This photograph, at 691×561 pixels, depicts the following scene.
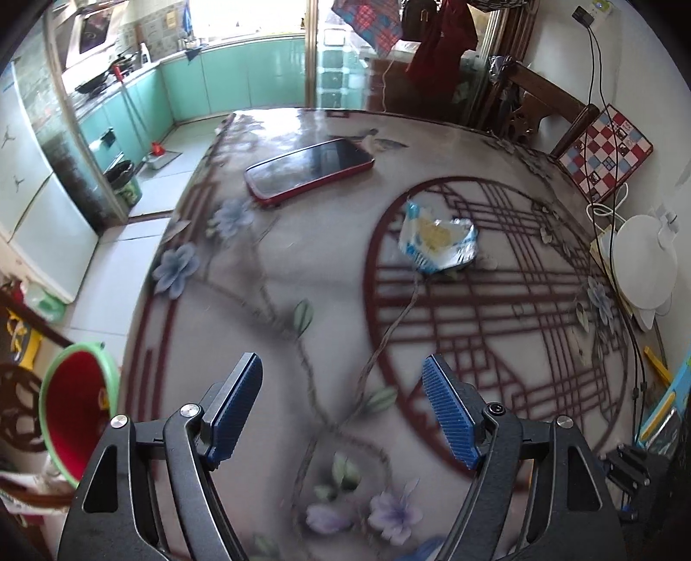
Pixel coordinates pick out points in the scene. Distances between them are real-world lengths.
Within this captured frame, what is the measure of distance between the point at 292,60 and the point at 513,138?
6.367ft

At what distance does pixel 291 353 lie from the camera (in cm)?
21.0

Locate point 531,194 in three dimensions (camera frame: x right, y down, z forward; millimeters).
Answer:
(338, -158, 362)

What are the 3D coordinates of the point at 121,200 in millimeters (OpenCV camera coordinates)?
(-1403, -534, 1200)

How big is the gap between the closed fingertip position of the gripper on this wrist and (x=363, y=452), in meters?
0.104

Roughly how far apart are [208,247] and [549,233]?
47.1 cm

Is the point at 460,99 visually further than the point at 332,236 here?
Yes

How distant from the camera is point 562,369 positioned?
206 millimetres

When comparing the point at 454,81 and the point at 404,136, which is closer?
the point at 404,136

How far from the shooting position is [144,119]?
4.603ft

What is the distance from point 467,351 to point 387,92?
977 millimetres

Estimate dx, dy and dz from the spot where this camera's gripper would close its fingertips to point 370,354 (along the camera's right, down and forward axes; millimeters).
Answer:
(24, 24, 83)

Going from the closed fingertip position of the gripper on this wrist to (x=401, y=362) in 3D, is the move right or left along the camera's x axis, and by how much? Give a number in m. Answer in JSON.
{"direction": "right", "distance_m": 0.051}

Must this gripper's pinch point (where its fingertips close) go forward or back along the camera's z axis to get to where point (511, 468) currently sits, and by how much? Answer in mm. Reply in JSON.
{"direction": "back", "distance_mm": 84}

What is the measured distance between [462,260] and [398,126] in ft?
1.066

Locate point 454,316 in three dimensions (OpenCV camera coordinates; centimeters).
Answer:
(10.8, 3.1, 23.5)

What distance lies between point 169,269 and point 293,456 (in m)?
0.222

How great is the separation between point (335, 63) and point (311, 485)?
1.112 m

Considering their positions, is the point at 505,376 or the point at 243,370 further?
the point at 505,376

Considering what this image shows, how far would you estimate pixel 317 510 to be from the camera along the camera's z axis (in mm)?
144

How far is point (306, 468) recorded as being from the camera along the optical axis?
16.2 cm

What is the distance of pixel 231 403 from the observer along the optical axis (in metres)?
0.080

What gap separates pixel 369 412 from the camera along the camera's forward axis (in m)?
0.189

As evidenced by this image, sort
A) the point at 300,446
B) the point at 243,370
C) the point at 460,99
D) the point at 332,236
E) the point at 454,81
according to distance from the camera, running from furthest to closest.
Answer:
the point at 460,99 → the point at 454,81 → the point at 332,236 → the point at 300,446 → the point at 243,370

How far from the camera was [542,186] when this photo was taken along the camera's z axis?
38.6 centimetres

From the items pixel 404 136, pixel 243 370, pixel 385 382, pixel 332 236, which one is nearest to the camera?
pixel 243 370

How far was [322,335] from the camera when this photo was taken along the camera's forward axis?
0.220 metres
